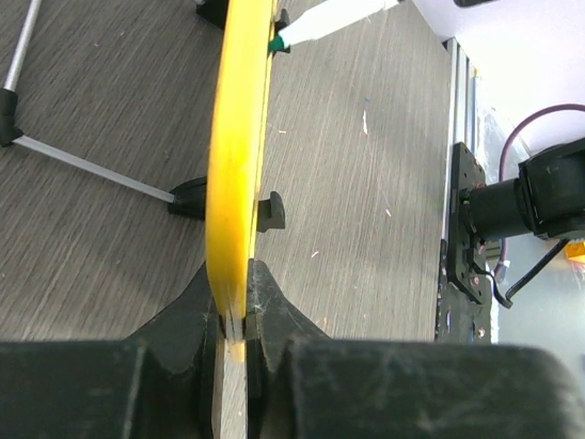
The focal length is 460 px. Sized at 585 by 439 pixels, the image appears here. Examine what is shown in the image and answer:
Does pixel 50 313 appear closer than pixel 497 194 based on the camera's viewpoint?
Yes

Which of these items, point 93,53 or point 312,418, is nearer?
point 312,418

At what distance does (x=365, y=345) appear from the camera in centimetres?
3.6

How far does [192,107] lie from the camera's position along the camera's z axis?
289mm

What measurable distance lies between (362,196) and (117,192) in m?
0.238

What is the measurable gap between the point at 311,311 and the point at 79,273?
0.168 m

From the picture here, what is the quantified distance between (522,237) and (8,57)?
0.693 m

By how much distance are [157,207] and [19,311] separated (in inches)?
3.55

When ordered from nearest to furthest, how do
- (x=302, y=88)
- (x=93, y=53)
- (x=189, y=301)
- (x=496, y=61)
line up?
1. (x=189, y=301)
2. (x=93, y=53)
3. (x=302, y=88)
4. (x=496, y=61)

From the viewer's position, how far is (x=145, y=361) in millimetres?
36

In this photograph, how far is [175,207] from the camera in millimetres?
254

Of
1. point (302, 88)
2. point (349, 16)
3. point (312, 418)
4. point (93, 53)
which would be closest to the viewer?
point (312, 418)

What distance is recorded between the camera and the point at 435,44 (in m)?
0.660

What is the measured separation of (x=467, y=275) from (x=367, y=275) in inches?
6.98

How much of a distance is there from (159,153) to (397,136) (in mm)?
305

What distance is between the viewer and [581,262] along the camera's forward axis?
0.931 metres

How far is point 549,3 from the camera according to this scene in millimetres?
667

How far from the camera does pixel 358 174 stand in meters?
0.420

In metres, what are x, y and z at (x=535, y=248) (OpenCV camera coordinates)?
(0.362, 0.043, 0.736)

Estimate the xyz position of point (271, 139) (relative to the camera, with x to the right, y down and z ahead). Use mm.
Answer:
(-16, -59, 341)

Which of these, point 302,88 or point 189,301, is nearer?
point 189,301

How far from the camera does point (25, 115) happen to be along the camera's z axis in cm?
20.6

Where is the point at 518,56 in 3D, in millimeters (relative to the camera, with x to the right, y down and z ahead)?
(340, -249, 736)
